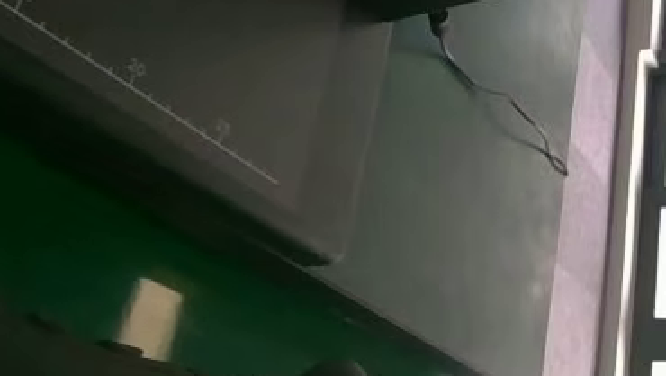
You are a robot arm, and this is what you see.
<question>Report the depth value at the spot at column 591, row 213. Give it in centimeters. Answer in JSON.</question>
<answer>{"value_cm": 221.4}</answer>
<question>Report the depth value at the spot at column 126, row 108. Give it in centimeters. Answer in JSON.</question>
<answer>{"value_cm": 31.1}</answer>
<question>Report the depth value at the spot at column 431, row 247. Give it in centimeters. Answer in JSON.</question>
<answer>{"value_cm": 51.5}</answer>
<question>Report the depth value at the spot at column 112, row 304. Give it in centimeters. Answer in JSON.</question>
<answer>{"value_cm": 37.3}</answer>
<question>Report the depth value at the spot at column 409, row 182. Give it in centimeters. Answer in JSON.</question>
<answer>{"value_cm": 50.4}</answer>
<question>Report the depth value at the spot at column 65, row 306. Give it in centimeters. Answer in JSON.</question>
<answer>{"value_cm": 35.8}</answer>
